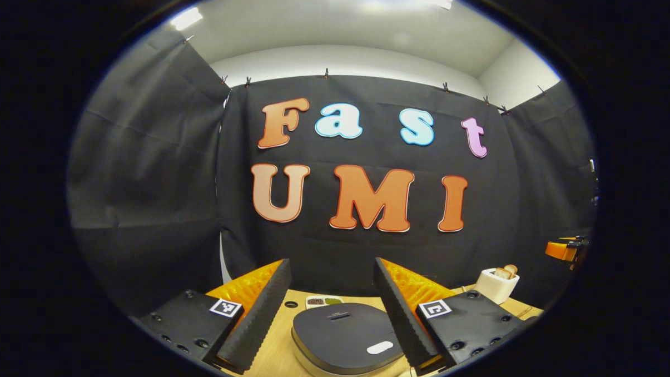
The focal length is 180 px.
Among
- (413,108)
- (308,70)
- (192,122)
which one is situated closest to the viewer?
(192,122)

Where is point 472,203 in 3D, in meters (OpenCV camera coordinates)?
(0.705, 0.086, 0.704)

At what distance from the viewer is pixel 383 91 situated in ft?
2.671

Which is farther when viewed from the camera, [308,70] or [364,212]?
[308,70]

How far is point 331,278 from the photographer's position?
742mm

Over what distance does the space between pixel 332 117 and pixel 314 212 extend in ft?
1.730

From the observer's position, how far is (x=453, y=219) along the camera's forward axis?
2.320 feet

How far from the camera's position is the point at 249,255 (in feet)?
2.802

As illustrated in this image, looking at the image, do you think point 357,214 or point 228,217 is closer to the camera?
point 357,214

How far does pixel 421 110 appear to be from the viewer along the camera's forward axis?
30.72 inches

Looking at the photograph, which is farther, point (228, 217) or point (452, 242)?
point (228, 217)

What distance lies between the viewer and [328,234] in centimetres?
75.8

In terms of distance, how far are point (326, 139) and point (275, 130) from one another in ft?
0.905

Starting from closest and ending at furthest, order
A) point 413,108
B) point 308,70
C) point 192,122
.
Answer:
point 192,122 < point 413,108 < point 308,70

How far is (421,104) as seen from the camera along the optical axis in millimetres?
792

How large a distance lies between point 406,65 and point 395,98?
1.489 feet

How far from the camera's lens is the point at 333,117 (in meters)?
0.815

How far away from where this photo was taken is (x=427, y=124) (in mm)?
768

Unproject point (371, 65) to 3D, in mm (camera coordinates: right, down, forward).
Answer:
(242, -914, 879)

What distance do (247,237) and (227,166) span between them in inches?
17.90

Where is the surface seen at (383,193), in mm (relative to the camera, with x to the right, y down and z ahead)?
(209, 23, 746)

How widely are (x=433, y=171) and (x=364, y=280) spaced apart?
0.663m

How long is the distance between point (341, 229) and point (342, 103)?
706 mm
